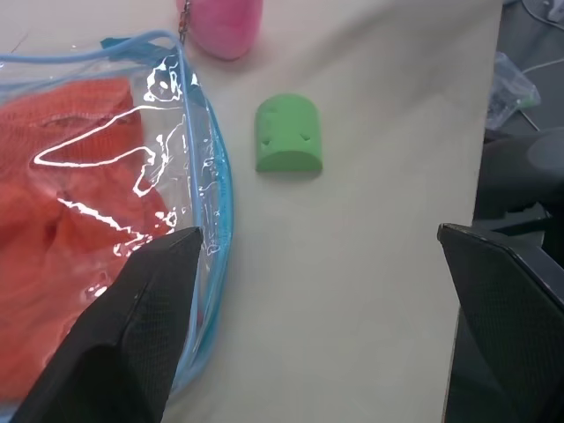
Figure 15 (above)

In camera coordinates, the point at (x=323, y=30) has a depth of 302 millimetres.
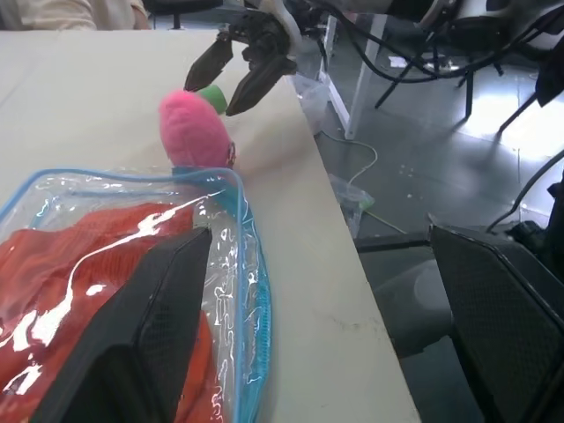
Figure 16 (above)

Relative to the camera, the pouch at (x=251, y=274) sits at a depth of 277 millimetres.
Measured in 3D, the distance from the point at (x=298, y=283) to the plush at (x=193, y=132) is 160 millimetres.
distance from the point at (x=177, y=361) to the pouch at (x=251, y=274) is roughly 207 millimetres
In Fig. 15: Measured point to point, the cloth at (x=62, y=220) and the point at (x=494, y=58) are 342 millimetres apart.
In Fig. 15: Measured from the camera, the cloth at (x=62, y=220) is 178 millimetres away.
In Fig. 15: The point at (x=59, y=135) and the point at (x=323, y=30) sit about 226 millimetres from each other.
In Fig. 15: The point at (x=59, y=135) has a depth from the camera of 199 millimetres.
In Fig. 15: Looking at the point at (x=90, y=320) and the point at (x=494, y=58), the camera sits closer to the point at (x=90, y=320).
